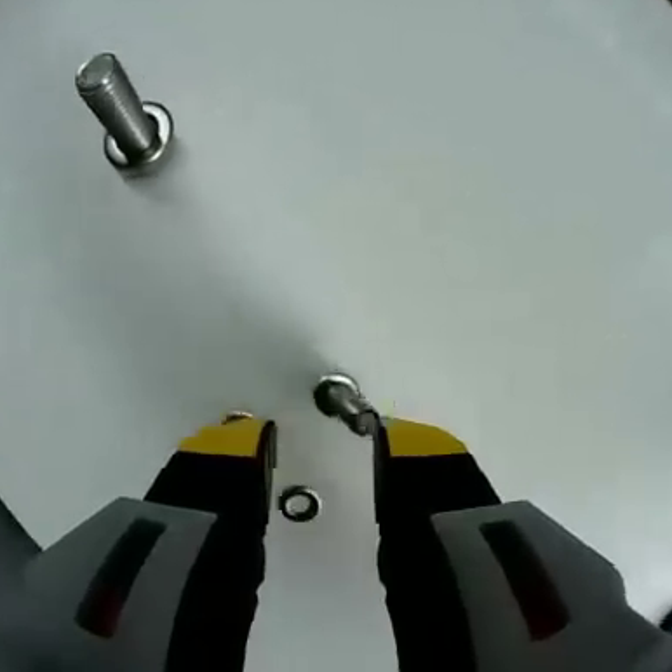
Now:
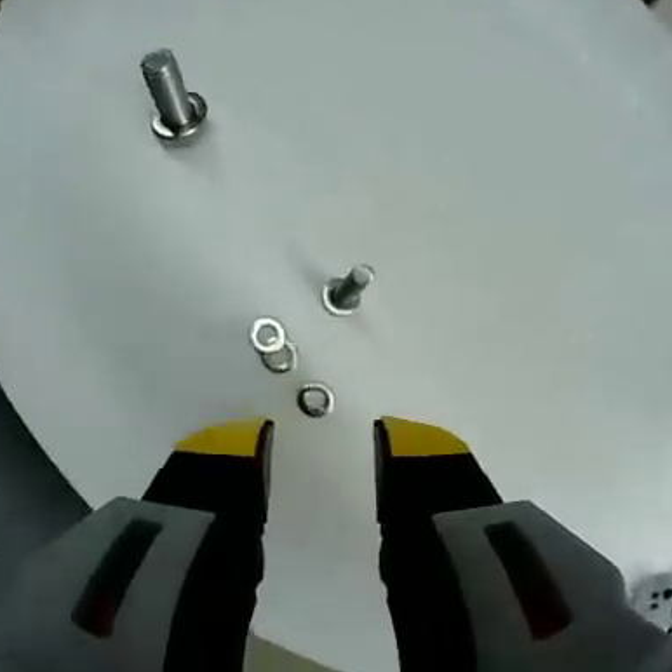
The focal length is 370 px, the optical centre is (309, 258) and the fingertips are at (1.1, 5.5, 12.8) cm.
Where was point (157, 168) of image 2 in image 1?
[117, 199]
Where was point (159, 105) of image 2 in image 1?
[108, 126]
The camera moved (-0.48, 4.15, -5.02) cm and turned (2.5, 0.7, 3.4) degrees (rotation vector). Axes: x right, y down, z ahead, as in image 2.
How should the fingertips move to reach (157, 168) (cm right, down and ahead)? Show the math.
Same point in image 1: (117, 199)
Lens distortion: too large to triangulate
Depth: about 21.1 cm
Right of the camera: about -9.5 cm
Down from the camera: about -5.6 cm
Offset = (right, down, depth) - fingertips = (-9.5, -5.6, 21.1) - (1.1, 5.5, 12.8) = (-10.6, -11.1, 8.3) cm
Between the fingers? no
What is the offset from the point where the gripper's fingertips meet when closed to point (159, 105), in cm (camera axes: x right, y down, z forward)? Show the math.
Same point in image 1: (108, 126)
Lens distortion: too large to triangulate
Depth: about 18.3 cm
Right of the camera: about -8.5 cm
Down from the camera: about -8.6 cm
Offset = (right, down, depth) - fingertips = (-8.5, -8.6, 18.3) - (1.1, 5.5, 12.8) = (-9.6, -14.1, 5.5) cm
Between the fingers? no
